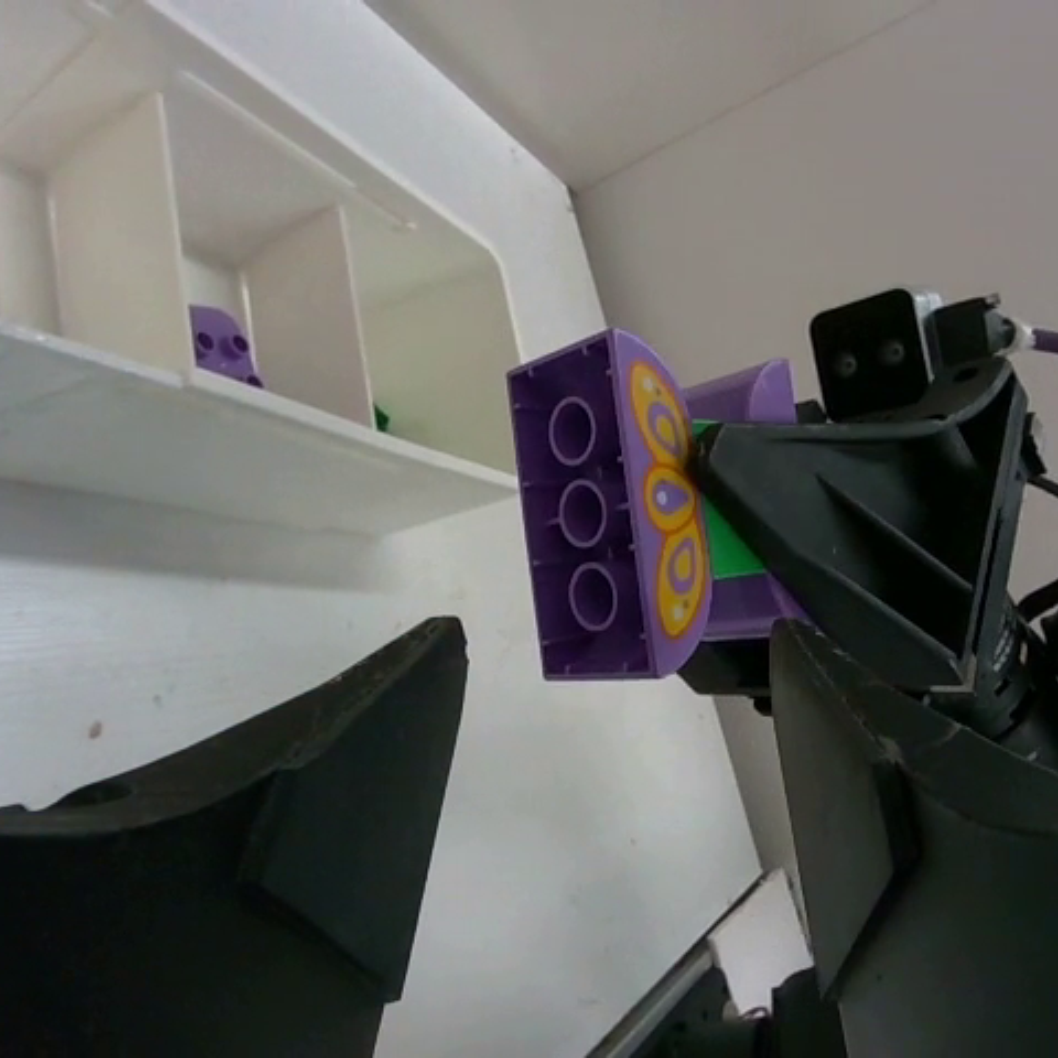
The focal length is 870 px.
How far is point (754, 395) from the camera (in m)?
0.189
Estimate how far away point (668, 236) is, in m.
0.889
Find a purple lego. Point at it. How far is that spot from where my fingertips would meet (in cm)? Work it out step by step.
Where the fingertips would meet: at (627, 635), depth ~ 14.9 cm
Purple lego: at (609, 505), depth ~ 16.2 cm
Forward = object depth - fingertip depth = 16.2 - 14.9 = 1.3 cm
Right of the fingertips ~ -0.4 cm
Down from the fingertips ~ -2.3 cm
Total distance = sqrt(forward**2 + right**2 + down**2) = sqrt(1.3**2 + (-0.4)**2 + (-2.3)**2) = 2.7 cm
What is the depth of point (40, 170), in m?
0.316
